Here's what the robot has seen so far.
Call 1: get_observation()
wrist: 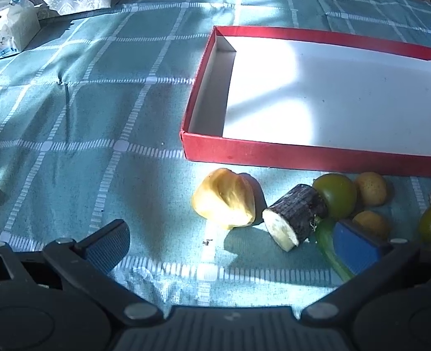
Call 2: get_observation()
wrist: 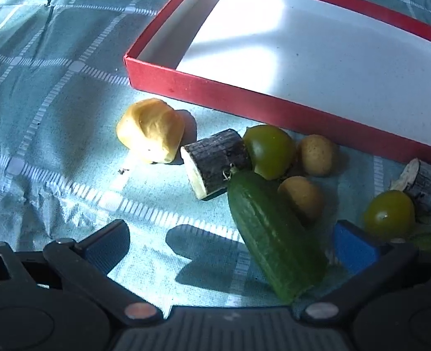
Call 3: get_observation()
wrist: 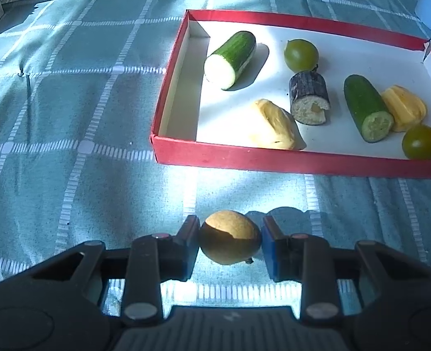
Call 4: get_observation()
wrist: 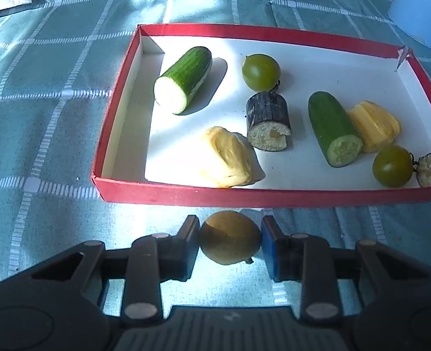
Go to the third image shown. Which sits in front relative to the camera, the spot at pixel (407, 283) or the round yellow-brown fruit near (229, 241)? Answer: The nearer one is the spot at pixel (407, 283).
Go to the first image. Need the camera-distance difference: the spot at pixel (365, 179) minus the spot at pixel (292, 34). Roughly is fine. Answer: Just about -12 cm.
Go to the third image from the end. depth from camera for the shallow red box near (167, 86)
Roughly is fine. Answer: I'd say 22 cm.
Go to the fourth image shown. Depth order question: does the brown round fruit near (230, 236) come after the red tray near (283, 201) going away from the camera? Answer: no
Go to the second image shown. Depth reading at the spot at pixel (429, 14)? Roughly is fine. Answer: 35 cm, roughly.
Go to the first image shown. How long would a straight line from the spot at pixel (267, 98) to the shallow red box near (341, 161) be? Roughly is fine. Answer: Best guess: 11 cm.
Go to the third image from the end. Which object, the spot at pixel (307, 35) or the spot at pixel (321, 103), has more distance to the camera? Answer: The more distant is the spot at pixel (307, 35).
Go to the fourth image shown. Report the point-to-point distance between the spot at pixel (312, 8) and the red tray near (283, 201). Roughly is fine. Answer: Approximately 35 cm.
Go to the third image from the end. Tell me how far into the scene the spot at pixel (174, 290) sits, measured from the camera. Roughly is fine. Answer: It's 17 cm away.
